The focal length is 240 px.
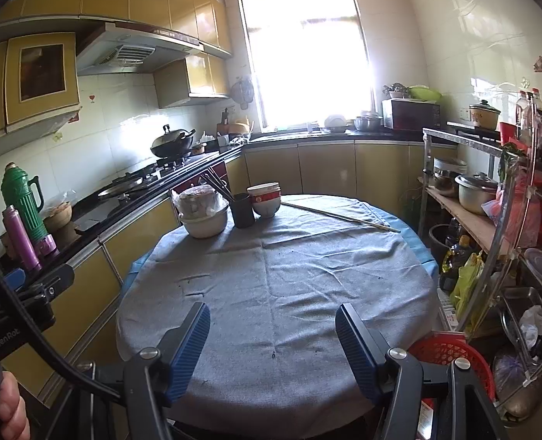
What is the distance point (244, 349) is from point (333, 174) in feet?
5.141

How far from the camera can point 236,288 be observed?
20.54 inches

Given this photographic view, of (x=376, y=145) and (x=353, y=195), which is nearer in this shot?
(x=376, y=145)

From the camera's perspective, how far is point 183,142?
1367 millimetres

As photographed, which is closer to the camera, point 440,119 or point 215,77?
point 440,119

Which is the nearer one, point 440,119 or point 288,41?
point 440,119

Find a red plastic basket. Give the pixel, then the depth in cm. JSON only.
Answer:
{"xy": [448, 353], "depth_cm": 32.6}

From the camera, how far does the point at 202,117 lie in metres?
2.252

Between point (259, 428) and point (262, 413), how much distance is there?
28 mm

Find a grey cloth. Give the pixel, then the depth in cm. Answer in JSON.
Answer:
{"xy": [286, 280], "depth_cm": 52.5}

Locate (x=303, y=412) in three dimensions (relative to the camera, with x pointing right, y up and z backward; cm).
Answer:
(4.6, -26.2, -24.5)

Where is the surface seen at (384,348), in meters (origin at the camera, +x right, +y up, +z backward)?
(0.045, -0.050, -0.076)

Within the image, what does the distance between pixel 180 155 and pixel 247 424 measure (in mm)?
1475

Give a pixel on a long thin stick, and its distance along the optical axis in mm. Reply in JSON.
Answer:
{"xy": [340, 216], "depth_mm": 778}

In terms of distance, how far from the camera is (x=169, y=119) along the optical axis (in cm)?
175.9

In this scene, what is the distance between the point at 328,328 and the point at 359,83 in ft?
7.438

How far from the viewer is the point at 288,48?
6.202ft

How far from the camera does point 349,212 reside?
0.804 meters

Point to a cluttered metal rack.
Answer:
(498,222)

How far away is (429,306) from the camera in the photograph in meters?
0.366

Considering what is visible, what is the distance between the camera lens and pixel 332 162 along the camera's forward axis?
1.702 metres
